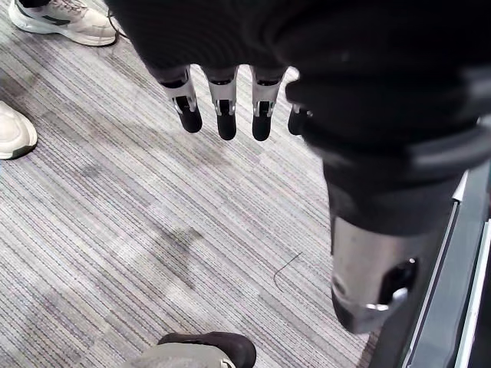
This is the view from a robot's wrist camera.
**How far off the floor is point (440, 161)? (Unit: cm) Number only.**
50.0

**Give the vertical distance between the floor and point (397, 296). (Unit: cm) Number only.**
45.6

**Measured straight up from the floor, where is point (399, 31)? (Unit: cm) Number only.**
51.5

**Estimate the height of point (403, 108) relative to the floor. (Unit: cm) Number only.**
50.5

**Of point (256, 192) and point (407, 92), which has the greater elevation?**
point (407, 92)

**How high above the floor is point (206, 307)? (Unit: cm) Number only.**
0.0

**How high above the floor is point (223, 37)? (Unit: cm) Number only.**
49.0

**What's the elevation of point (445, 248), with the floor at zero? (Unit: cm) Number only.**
13.7

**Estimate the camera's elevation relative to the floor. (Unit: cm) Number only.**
53.7

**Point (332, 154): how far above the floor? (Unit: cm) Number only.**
48.6

